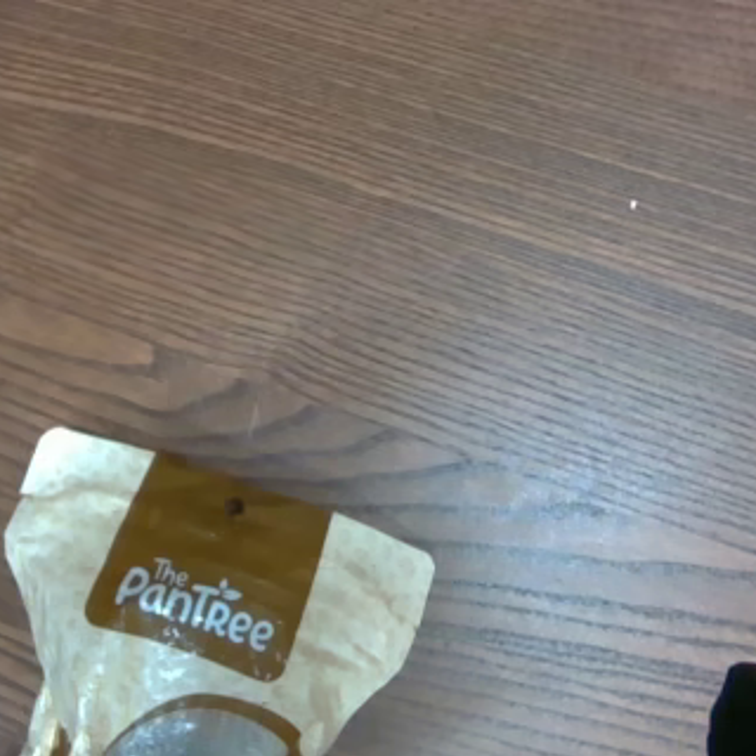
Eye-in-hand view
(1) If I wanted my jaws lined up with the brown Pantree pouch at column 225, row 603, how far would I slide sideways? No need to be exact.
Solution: 4 centimeters to the left
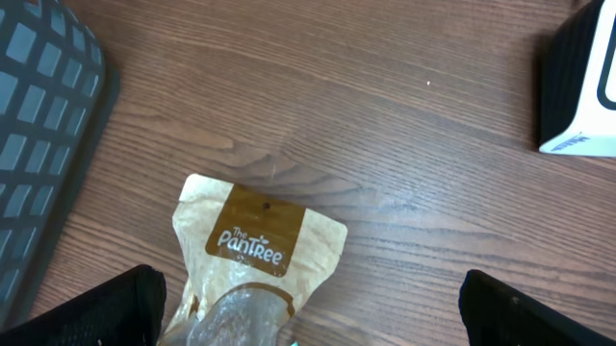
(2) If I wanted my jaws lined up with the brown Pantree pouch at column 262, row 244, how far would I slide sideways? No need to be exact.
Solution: 4 centimeters to the left
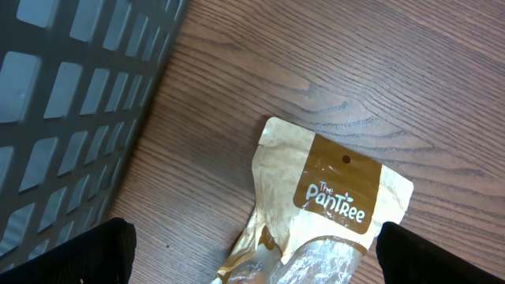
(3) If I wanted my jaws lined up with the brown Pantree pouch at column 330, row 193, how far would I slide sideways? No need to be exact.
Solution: 6 centimeters to the right
